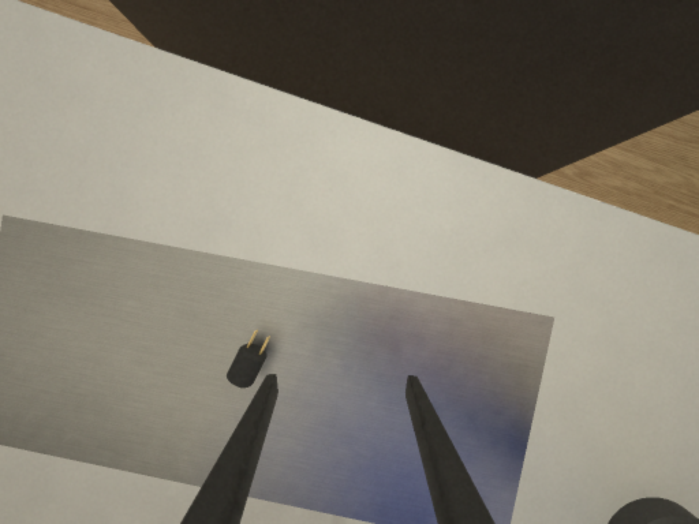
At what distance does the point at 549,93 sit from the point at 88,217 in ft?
2.302

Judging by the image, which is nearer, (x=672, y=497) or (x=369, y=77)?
(x=672, y=497)

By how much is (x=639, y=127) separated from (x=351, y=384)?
0.678 meters

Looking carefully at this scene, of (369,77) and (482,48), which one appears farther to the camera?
(369,77)

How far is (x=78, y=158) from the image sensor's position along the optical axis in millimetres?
246

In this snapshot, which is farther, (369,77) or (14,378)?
(369,77)

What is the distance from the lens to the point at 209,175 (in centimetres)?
24.3

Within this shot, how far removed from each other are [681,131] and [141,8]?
161.7 cm

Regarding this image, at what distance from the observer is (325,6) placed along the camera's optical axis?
0.451m

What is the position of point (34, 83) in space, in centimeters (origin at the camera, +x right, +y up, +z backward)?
(-30.0, 17.0, -24.6)

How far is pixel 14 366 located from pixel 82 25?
0.336m

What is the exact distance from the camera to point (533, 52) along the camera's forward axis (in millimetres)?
404

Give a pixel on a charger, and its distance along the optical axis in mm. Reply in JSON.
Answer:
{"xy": [247, 363], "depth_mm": 222}

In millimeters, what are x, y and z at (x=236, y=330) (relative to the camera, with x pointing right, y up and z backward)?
(-108, -66, -246)

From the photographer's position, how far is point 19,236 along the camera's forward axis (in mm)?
250

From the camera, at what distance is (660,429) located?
23.7 cm

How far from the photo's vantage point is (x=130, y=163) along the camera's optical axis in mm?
245

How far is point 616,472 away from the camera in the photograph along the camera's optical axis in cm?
23.9
